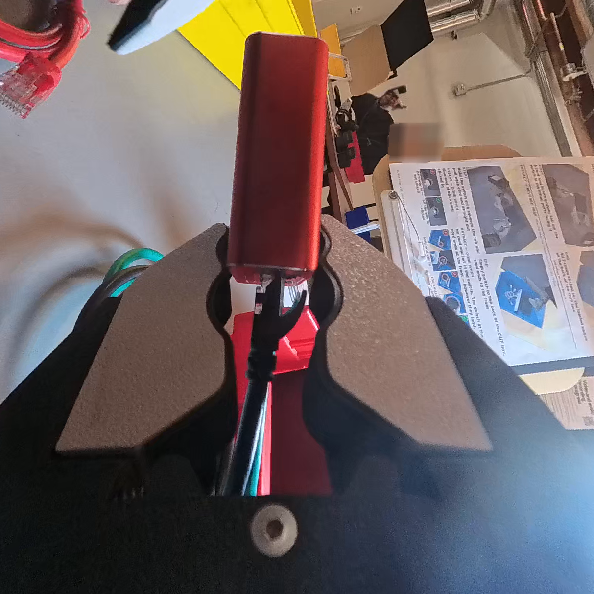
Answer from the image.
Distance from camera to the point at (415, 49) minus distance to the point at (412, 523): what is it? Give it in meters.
The camera's distance to the point at (415, 49) is greater than its distance to the point at (412, 523) by 1.77 metres.

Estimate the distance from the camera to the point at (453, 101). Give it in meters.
Looking through the camera, the point at (453, 101) is about 4.66 metres away.

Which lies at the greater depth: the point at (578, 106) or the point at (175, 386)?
In terms of distance to the camera, between the point at (578, 106) and the point at (175, 386) the larger belongs to the point at (578, 106).

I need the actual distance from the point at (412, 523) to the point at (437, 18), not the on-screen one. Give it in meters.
The 3D distance between the point at (412, 523) and the point at (437, 18) comes to 6.12 metres.

